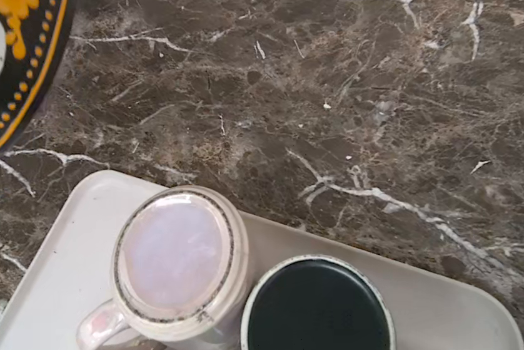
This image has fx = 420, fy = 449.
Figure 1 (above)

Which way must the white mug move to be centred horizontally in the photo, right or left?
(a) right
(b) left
(a) right
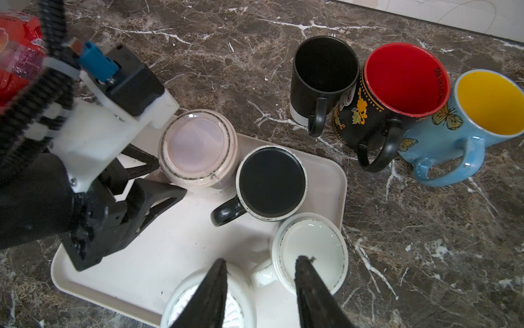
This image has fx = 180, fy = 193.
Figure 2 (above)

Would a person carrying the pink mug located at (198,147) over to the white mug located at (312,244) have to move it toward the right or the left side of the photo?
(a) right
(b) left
(a) right
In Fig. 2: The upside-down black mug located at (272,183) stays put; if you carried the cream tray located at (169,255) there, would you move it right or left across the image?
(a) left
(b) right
(b) right
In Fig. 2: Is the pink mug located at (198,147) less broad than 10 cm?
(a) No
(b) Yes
(b) Yes
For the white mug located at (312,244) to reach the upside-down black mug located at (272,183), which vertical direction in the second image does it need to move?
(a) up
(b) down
(a) up
